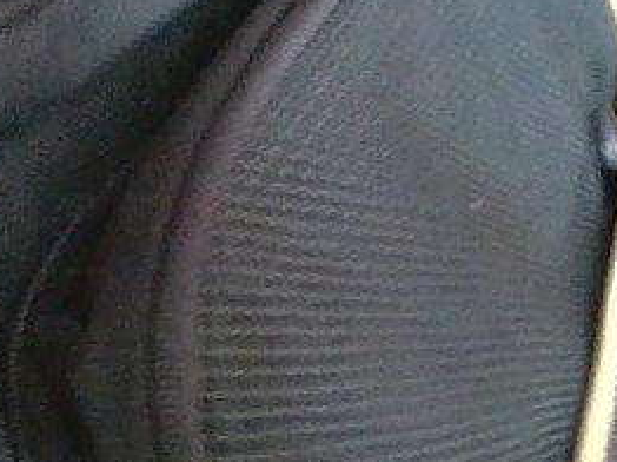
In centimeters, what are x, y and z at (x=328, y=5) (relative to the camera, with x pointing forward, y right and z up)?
(13.0, 0.2, 3.0)

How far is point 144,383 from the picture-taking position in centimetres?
9.6

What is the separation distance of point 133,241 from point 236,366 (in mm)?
18

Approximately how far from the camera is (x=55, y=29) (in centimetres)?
9.3

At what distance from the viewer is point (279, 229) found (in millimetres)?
114

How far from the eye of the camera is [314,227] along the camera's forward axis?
121 millimetres

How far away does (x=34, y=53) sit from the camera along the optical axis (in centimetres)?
9.1

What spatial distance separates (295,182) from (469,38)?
0.069m

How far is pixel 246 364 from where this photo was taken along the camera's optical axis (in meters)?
0.106

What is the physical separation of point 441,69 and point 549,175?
0.054 metres

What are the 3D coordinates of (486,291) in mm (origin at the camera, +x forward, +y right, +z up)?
(167, 31, -11)

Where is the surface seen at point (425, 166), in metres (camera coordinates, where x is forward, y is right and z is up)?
(0.152, 0.018, 0.010)

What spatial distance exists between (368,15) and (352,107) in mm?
16

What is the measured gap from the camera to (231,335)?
10.4cm

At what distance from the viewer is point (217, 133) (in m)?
0.108

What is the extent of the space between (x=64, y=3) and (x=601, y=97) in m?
0.184

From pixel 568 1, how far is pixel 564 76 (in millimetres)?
22

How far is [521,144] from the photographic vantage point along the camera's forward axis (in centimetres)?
19.2
